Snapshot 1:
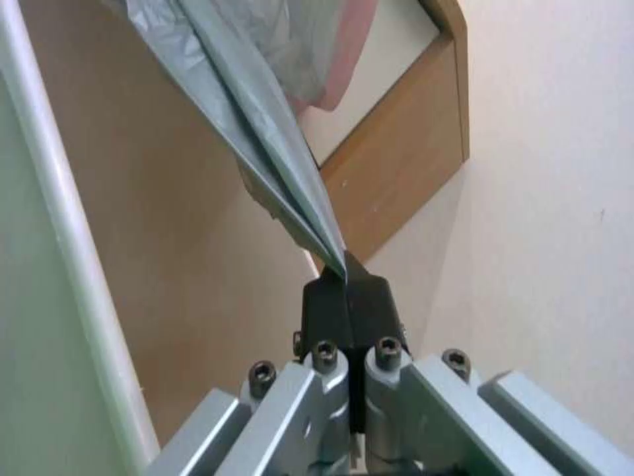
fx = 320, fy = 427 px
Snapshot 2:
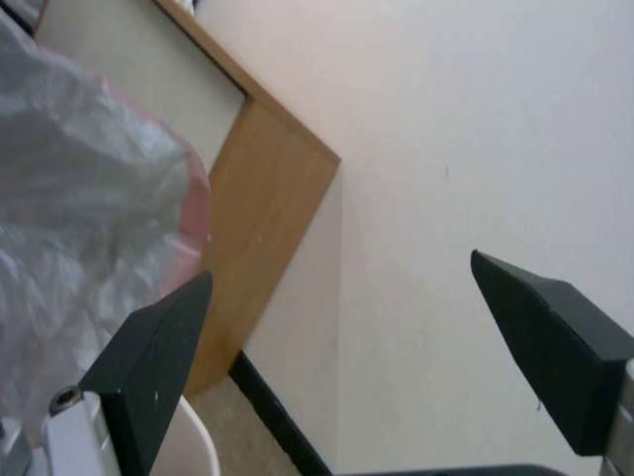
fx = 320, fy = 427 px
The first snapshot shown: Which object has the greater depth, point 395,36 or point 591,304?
point 591,304
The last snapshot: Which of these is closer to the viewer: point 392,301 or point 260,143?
point 260,143
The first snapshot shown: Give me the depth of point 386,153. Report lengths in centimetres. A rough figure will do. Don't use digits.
thirty-seven centimetres
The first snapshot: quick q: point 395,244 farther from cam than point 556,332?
yes
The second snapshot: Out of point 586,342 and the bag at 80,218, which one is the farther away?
the bag at 80,218
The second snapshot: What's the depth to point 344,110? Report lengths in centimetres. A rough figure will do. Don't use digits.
sixty-five centimetres
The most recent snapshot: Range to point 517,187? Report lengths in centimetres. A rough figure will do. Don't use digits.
fifty-five centimetres
